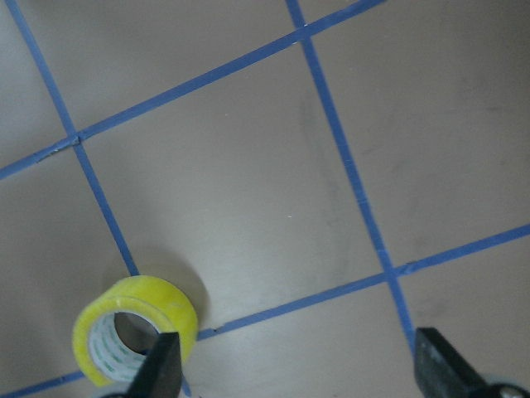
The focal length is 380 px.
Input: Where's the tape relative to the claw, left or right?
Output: Left.
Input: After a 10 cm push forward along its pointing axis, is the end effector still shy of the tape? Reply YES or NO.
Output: YES.
